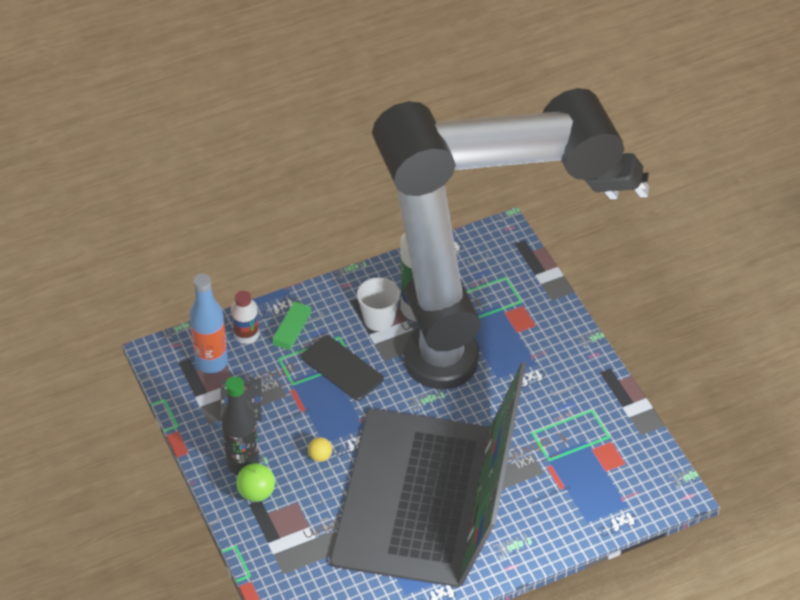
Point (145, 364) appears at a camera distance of 380cm.
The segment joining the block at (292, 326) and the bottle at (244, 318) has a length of 11cm.
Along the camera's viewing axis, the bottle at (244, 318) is 377cm out.
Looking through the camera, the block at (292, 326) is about 383cm away.
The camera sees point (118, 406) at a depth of 477cm.
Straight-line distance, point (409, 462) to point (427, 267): 36cm.
